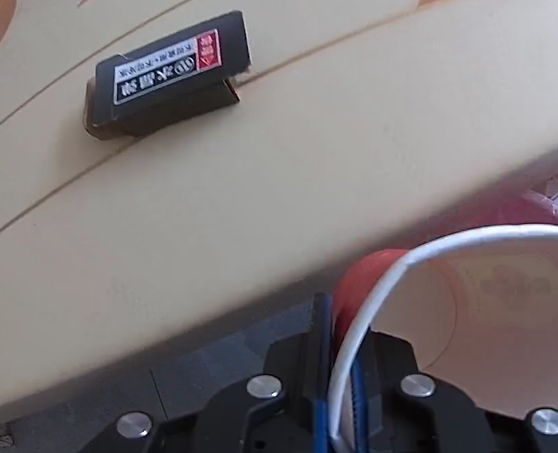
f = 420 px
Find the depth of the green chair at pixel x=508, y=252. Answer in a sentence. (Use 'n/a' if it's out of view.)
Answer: n/a
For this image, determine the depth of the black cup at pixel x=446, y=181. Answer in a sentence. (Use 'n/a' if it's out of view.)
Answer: n/a
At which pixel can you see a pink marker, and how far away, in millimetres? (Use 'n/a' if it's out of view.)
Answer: n/a
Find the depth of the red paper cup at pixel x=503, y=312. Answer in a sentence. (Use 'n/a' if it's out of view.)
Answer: Relative to the camera, the red paper cup at pixel x=503, y=312 sits at a depth of 113mm.
